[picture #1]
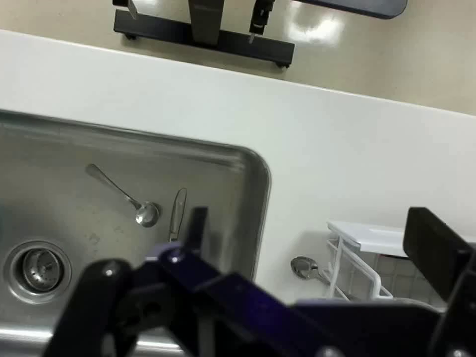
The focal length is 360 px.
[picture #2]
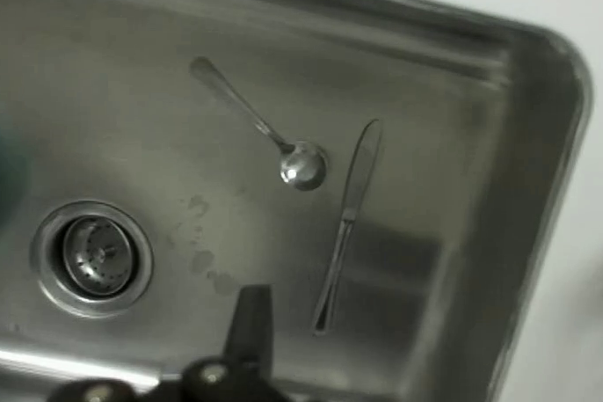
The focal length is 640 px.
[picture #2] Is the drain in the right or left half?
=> left
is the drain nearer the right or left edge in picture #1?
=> left
